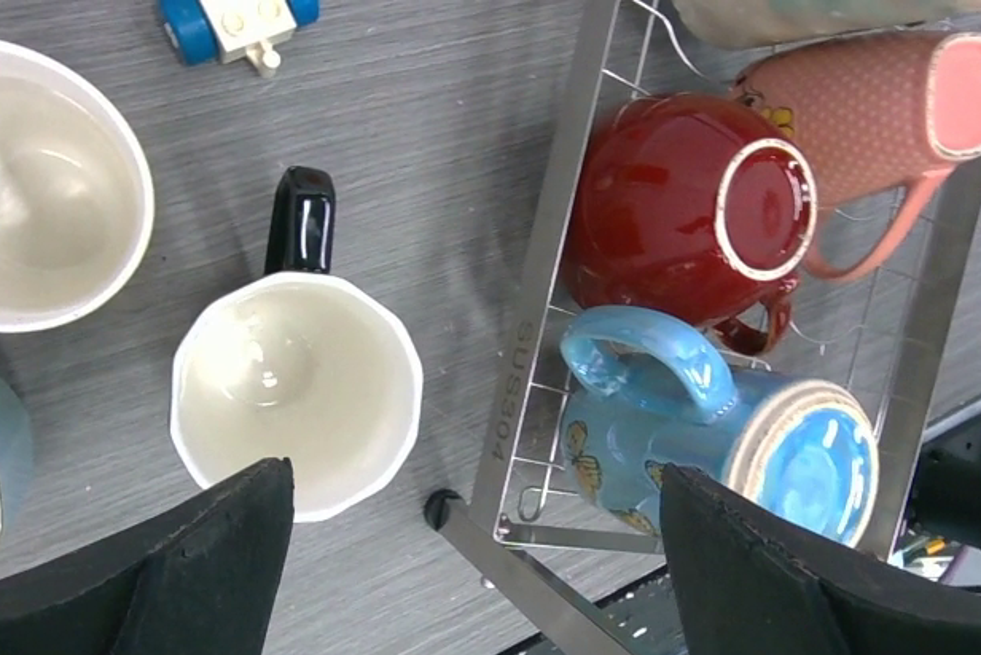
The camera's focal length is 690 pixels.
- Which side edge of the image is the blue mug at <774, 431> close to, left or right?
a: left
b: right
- b: right
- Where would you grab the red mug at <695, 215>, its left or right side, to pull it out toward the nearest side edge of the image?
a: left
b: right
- b: right
